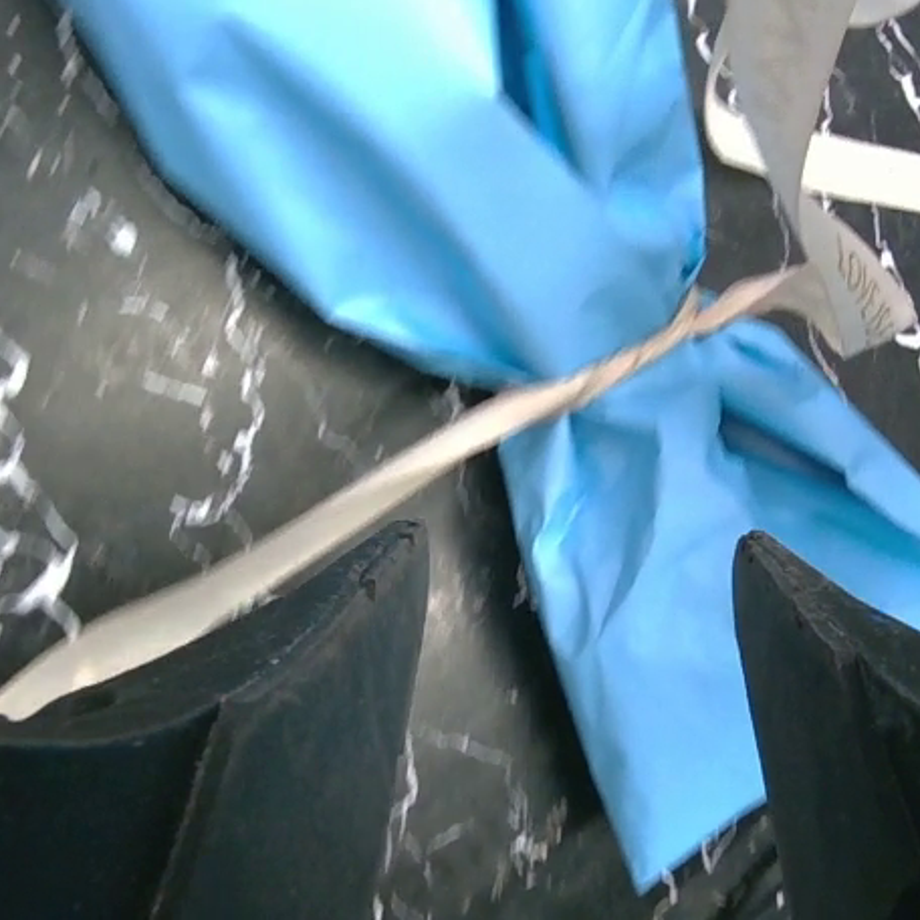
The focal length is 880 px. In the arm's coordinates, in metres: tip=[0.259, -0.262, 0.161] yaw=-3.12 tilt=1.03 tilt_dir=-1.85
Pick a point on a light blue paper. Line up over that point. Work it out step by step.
Light blue paper: at (412, 111)
Spot straight below the gripper: (380, 534)
Error right in the picture ≈ -0.016 m, ignoring height (the point only appears right of the landing spot because of the viewpoint)
Error up in the picture ≈ 0.098 m
Picture right, in the arm's axes = (cos(yaw), sin(yaw)) = (cos(-3.12), sin(-3.12)) = (-1.000, -0.022)
Picture up, in the arm's axes = (-sin(yaw), cos(yaw)) = (0.022, -1.000)
Move = error right × picture right + error up × picture up = -0.016 × (-1.000, -0.022) + 0.098 × (0.022, -1.000) = (0.018, -0.098) m
New position = tip + move = (0.259, -0.262) + (0.018, -0.098) = (0.277, -0.360) m
Length of the move = √(0.018² + (-0.098)²) = 0.100 m
Already lined up (within 0.02 m)? 0.100 ≥ 0.02, so no
